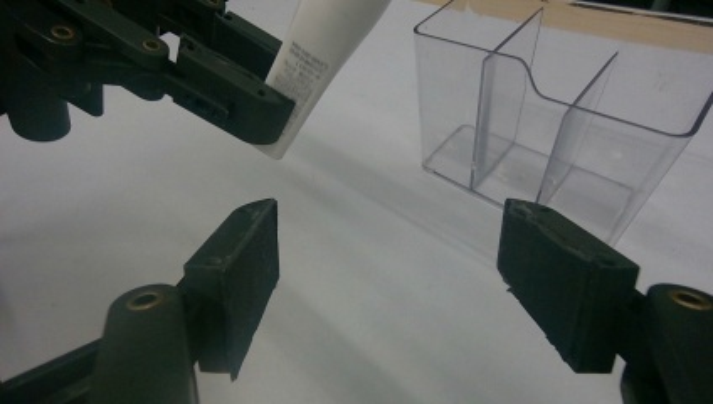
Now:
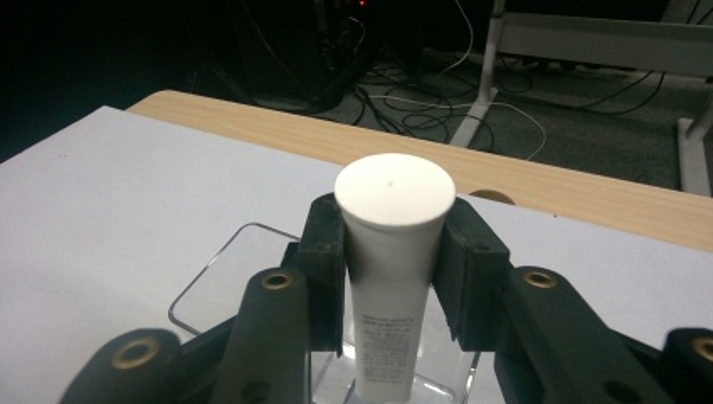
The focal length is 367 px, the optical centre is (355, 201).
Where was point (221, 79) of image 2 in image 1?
out of view
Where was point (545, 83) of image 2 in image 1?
out of view
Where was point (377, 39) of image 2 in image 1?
out of view
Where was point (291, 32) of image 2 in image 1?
out of view
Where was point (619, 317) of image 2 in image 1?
out of view
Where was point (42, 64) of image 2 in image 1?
out of view
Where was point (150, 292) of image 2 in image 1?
[337, 99]
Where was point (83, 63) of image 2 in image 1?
out of view
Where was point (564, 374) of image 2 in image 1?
on the gripper
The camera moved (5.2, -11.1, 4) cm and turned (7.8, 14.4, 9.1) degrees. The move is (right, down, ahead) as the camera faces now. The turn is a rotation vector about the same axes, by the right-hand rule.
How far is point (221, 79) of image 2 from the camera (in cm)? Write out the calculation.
Same point in image 1: out of view, so can't triangulate
Estimated depth ≈ 151.3 cm
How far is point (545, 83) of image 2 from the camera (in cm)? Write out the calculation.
Same point in image 1: out of view, so can't triangulate
Estimated depth ≈ 173.3 cm
